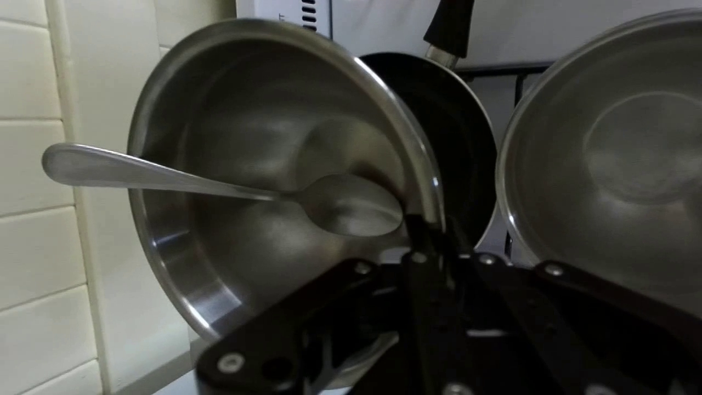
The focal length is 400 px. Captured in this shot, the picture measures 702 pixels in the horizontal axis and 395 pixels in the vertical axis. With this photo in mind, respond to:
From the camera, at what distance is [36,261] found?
37.6 cm

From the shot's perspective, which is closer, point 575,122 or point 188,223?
point 188,223

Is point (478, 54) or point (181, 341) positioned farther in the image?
point (181, 341)

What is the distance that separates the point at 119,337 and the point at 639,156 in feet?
1.847

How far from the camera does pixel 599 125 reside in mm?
360

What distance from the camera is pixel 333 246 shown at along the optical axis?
245 millimetres

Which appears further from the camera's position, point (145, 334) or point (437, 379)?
point (145, 334)

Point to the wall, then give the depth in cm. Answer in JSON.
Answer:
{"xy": [32, 242], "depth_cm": 37.1}

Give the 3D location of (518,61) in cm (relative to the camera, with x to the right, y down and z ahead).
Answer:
(17.5, -14.7, 43.0)

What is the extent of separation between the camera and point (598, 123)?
35.9 cm

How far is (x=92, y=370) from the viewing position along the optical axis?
1.426ft

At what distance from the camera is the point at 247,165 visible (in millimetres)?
241

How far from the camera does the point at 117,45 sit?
411 mm

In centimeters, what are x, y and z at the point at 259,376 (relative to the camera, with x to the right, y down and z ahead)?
(-2.0, 3.7, 8.3)

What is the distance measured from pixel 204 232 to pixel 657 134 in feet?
1.225

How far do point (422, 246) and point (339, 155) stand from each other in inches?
3.87

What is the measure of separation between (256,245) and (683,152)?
355 millimetres

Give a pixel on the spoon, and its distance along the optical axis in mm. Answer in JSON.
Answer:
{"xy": [353, 206], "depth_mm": 221}

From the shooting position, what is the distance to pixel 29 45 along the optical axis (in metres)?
0.351
